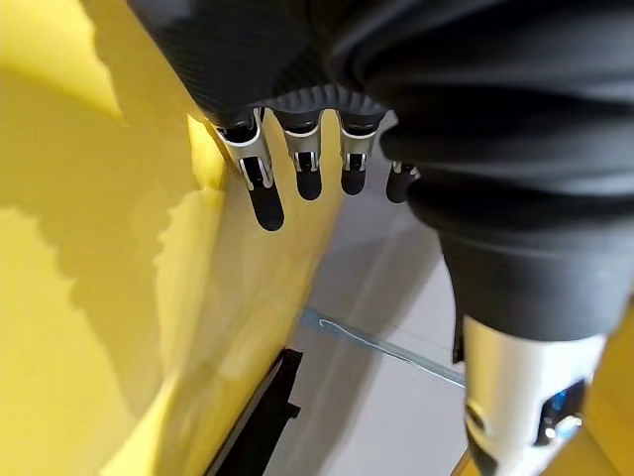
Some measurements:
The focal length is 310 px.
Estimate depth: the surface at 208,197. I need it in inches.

About 5.5in.

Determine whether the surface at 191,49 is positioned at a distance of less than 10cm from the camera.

Yep.

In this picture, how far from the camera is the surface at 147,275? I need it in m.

About 0.119m.

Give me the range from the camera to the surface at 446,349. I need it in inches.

About 30.4in.

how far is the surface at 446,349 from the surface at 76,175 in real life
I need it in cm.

About 82.4cm.

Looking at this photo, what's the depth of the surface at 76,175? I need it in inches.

About 3.3in.

